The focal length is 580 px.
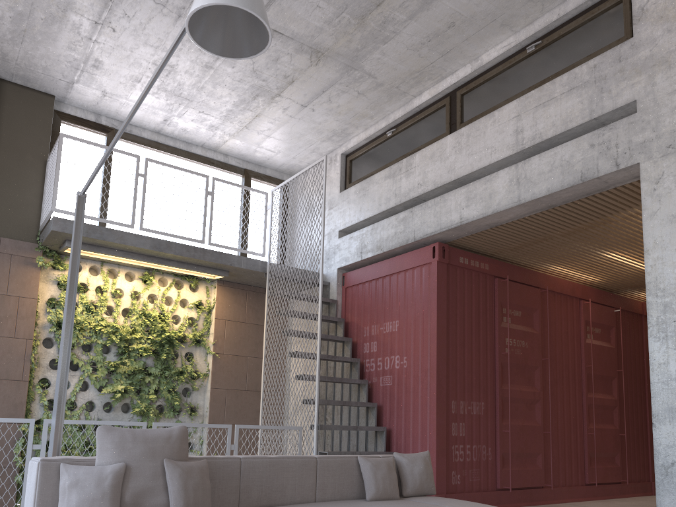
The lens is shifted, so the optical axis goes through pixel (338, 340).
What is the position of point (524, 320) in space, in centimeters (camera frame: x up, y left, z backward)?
(27, -246, -763)

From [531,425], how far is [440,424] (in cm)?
161

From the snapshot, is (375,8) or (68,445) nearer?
(375,8)

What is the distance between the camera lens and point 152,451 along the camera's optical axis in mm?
3420

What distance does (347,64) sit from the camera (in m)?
6.63

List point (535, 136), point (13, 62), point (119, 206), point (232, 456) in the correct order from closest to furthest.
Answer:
point (232, 456)
point (535, 136)
point (13, 62)
point (119, 206)

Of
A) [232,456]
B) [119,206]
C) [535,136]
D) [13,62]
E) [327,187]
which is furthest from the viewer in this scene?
[327,187]

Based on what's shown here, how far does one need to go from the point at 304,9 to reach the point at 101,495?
4.99 metres

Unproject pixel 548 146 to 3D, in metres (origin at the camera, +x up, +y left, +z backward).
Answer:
(1.92, -2.08, -5.70)

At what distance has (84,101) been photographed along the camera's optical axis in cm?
757

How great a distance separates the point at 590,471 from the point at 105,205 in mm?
7602

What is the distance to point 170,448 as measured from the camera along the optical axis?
3.50m

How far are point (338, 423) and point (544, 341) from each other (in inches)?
118

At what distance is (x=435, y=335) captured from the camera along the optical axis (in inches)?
262

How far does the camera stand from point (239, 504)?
12.8ft

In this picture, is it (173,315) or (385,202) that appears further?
(173,315)

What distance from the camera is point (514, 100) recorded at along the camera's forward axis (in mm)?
6037

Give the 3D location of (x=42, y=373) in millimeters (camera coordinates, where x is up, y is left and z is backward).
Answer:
(-411, 3649, -7151)

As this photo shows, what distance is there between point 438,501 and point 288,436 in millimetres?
2558

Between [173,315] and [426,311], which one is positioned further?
[173,315]

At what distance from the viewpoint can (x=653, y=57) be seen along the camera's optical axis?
4.78 metres

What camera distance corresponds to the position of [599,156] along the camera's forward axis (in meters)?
5.08

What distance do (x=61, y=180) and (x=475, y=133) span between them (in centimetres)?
524
